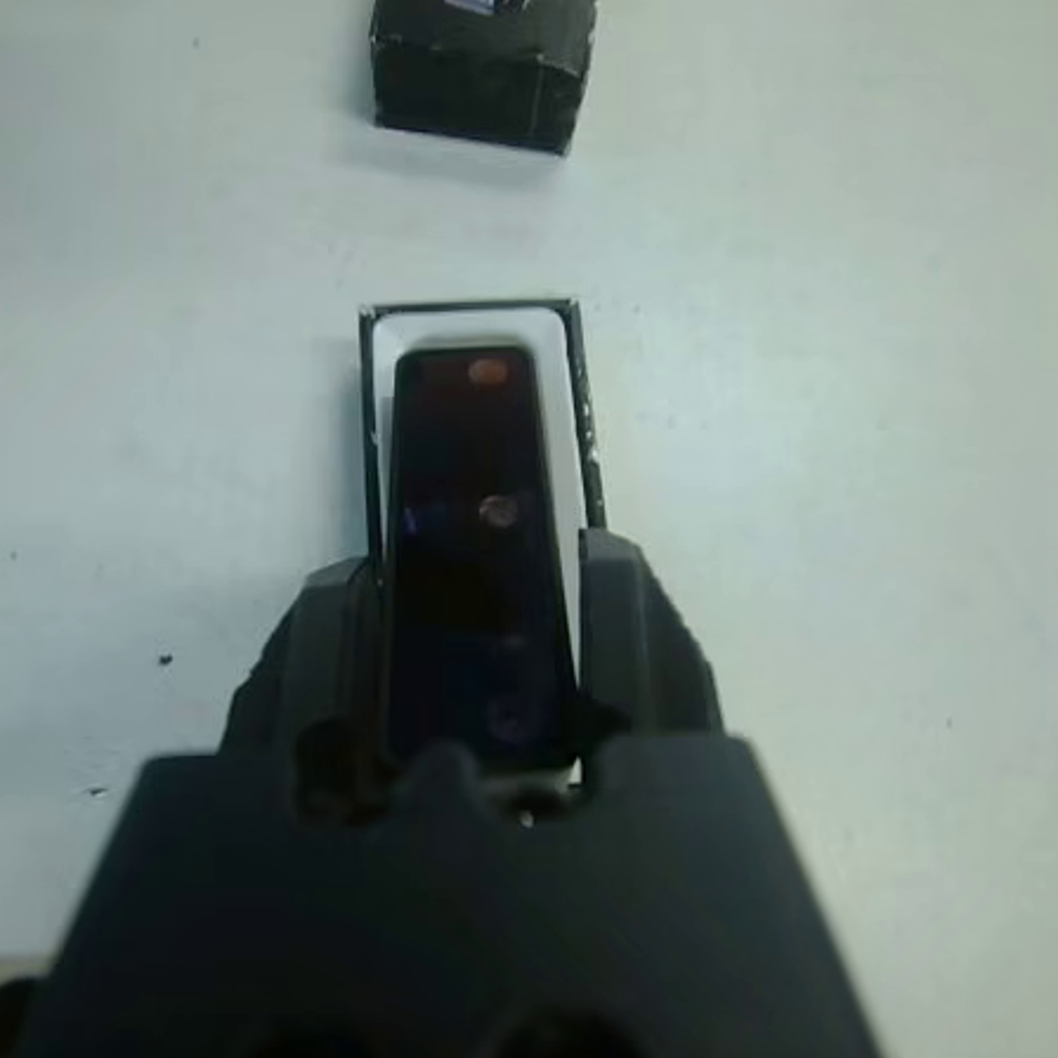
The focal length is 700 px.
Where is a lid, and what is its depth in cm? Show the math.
Pixel: (487, 43)
Edge pixels: (372, 51), (589, 69)
Apparent span = √((589 − 372)² + (69 − 51)²) = 218 px
Physical span ≈ 5.3 cm
Depth = focal length × physical span / apparent span = 700 × 5.3 / 218 = 17.0 cm
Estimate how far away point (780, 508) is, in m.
0.173
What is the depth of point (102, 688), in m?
0.152
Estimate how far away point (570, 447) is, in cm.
14.9
